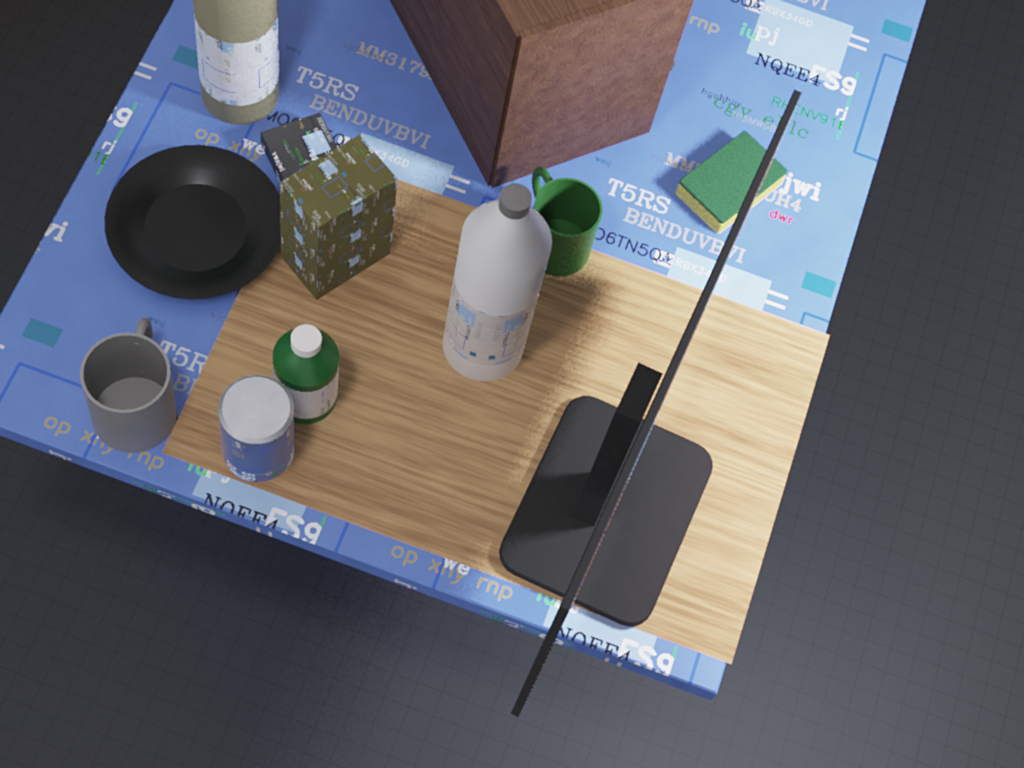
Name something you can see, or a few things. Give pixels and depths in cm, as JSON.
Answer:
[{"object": "bottle", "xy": [308, 371], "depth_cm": 171.6}]

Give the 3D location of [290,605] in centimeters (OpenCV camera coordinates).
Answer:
(-32.3, 32.3, 251.2)

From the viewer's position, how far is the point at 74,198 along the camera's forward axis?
1890 millimetres

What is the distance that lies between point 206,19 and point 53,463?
987mm

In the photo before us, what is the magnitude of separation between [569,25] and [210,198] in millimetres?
458

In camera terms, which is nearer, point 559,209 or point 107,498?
point 559,209

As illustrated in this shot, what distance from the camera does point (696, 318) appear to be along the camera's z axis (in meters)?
1.430

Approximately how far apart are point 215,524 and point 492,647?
0.448m

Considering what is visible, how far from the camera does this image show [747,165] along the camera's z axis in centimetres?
197.4

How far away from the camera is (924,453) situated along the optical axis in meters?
2.733

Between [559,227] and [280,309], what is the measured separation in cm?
32.8

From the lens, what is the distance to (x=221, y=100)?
1.914 meters

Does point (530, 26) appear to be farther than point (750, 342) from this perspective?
No

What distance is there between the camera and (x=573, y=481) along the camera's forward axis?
1806 millimetres

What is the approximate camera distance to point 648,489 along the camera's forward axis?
181.1 centimetres

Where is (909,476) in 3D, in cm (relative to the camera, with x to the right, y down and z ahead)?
(62.6, 14.6, 271.3)

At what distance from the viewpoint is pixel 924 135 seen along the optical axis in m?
2.992
